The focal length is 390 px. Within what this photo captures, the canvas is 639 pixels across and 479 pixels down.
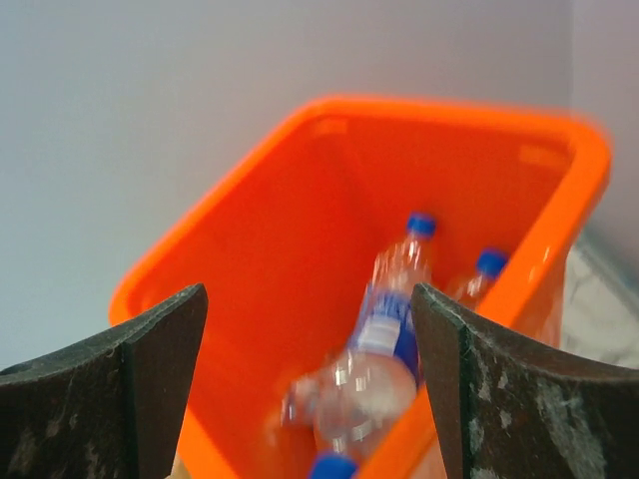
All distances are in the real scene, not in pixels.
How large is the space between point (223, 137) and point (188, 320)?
384mm

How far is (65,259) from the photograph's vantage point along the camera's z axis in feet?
1.829

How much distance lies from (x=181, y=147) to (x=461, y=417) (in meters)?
0.459

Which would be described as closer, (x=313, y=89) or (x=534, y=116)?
(x=534, y=116)

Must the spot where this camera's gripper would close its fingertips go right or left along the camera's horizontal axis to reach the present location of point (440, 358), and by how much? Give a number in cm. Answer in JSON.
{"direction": "right", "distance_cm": 4.0}

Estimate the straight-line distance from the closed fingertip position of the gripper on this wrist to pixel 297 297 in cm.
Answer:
31.8

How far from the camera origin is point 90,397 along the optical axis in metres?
0.076

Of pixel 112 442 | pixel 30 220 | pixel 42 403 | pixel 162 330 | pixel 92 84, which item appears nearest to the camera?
pixel 42 403

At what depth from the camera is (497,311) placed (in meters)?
0.196

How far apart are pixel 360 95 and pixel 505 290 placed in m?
0.336

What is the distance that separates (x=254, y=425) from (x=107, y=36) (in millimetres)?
416

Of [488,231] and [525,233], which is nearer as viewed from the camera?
[525,233]

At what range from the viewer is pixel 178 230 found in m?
0.367

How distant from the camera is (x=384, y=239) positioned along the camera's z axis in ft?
1.627

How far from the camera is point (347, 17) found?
1.339 feet

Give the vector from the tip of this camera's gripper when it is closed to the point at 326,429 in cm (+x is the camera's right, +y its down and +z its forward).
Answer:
(0.8, 8.9, 7.7)

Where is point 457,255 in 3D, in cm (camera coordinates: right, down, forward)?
(14.2, 1.4, 41.0)

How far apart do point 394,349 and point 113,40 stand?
1.294 feet

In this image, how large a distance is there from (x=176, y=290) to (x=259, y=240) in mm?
96

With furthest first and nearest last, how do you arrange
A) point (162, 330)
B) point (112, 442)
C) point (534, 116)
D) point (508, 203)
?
point (508, 203), point (534, 116), point (162, 330), point (112, 442)

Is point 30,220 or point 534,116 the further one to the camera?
point 30,220

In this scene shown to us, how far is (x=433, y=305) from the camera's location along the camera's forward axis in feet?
0.390

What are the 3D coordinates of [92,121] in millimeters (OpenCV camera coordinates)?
(-258, -136, 434)

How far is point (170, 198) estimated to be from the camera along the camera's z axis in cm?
51.8

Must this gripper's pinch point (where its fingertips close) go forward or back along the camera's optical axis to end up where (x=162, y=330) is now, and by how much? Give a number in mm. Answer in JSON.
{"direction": "back", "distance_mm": 41}

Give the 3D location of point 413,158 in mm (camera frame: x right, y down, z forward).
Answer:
(83, -77, 357)

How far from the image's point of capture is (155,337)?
0.104 metres
